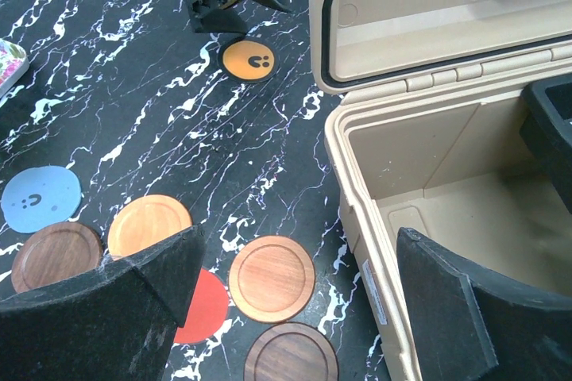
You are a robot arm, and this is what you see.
Prompt: What's the minimum gripper opening that fits around the orange coaster at (272, 273)?
Response: 0.09m.

Prompt: Please identify which of the tan case at (433, 61) and the orange coaster at (272, 273) is nearest the camera.
Response: The tan case.

